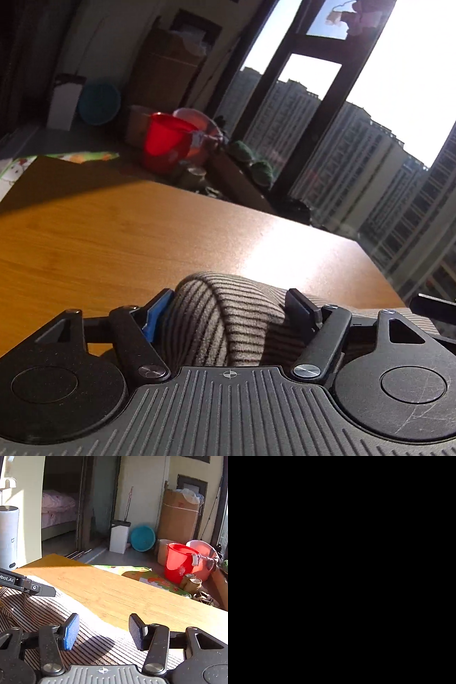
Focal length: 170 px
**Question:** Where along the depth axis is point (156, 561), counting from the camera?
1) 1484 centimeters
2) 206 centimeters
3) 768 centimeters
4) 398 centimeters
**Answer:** 2) 206 centimeters

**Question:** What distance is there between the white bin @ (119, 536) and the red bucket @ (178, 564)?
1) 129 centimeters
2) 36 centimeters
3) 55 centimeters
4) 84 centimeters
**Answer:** 4) 84 centimeters

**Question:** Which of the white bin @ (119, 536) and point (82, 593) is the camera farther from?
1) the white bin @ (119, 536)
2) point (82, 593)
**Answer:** 1) the white bin @ (119, 536)

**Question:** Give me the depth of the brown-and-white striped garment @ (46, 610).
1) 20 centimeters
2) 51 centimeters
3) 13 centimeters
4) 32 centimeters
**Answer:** 1) 20 centimeters

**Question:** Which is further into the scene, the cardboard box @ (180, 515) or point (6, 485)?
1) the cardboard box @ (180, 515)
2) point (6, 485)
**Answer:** 1) the cardboard box @ (180, 515)

